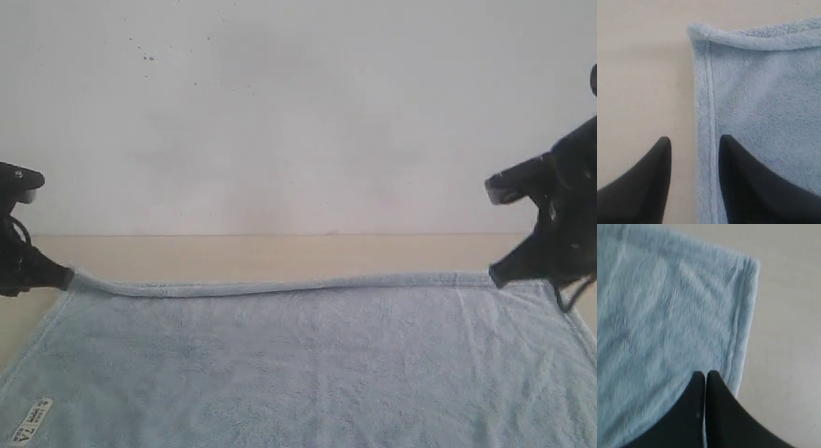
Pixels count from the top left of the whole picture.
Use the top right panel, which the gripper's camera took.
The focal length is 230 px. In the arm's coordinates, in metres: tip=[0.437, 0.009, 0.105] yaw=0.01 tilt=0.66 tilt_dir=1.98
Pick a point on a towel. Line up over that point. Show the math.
Towel: at (770, 116)
Where the gripper would land: (733, 160)
Gap right in the picture ≈ 0.040 m
Gap up in the picture ≈ 0.045 m
Picture right, in the arm's axes = (cos(yaw), sin(yaw)) = (cos(0.01), sin(0.01)) = (1.000, 0.010)
Picture up, in the arm's axes = (-sin(yaw), cos(yaw)) = (-0.010, 1.000)
Move = gap right · picture right + gap up · picture up = 0.040 · (1.000, 0.010) + 0.045 · (-0.010, 1.000) = (0.040, 0.045) m
New position = tip + move = (0.437, 0.009) + (0.040, 0.045) = (0.477, 0.054) m
Distance to move = √(0.040² + 0.045²) = 0.060 m
Lined up to begin with (within 0.02 m)? 0.060 ≥ 0.02, so no
